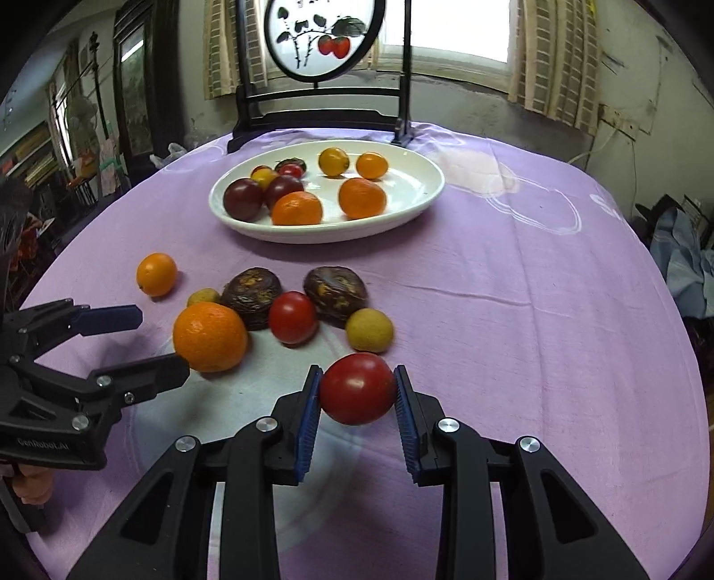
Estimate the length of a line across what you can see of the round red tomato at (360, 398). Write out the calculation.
True size ≈ 2.8 cm
Endpoints: (342, 357), (371, 422)
Size in the image = √((371 − 342)² + (422 − 357)²) = 71 px
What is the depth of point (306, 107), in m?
0.959
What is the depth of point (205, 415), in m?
0.132
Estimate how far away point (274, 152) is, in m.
0.333
